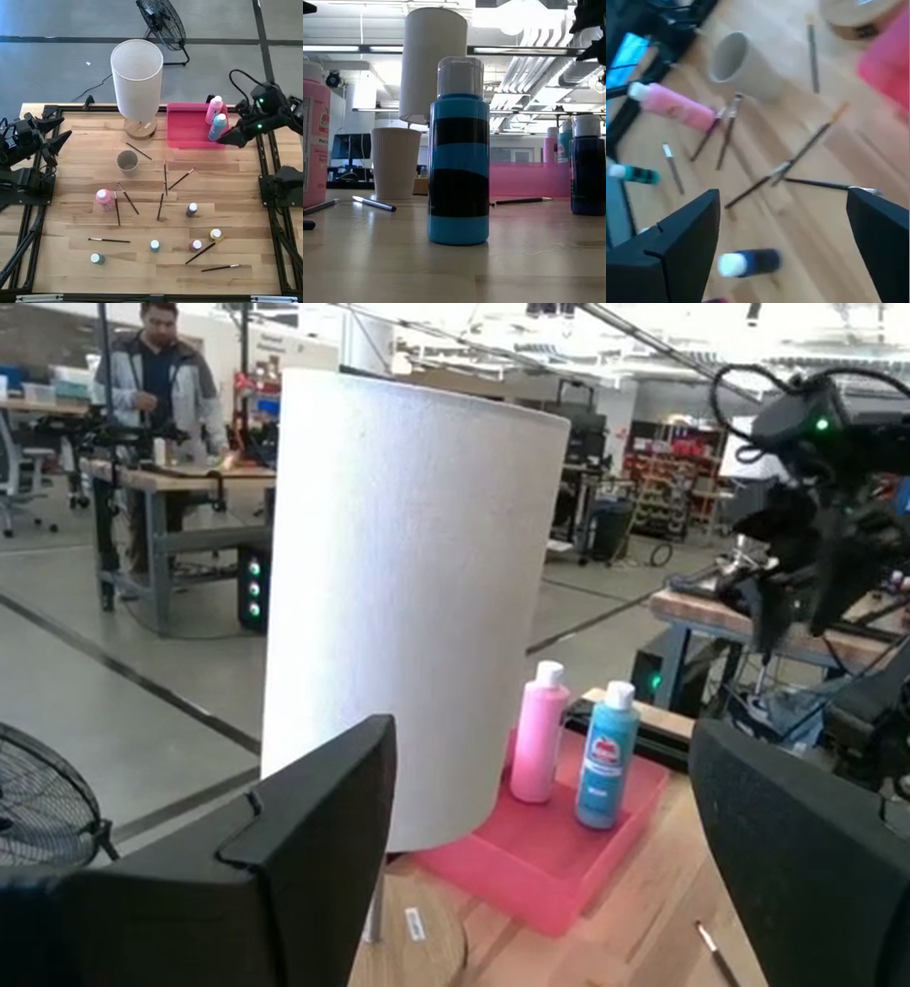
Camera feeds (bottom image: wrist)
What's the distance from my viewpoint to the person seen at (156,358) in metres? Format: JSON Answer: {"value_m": 3.60}
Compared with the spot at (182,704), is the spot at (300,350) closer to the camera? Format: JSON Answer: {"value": false}
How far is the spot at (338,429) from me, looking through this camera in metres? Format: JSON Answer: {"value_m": 0.28}
